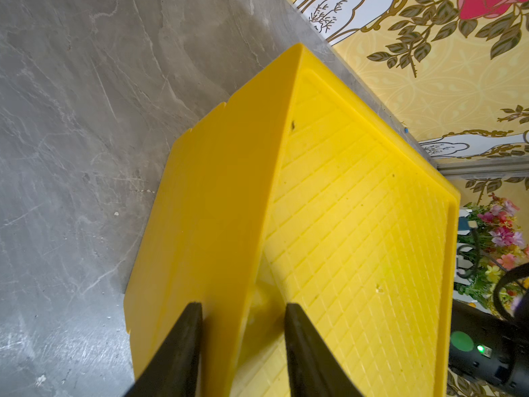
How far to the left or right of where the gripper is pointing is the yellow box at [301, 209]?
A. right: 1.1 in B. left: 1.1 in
A. right: 1.1 in
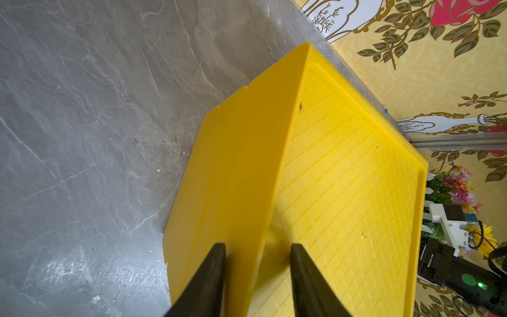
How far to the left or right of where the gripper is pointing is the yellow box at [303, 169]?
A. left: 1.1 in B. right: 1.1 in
B. right: 1.1 in
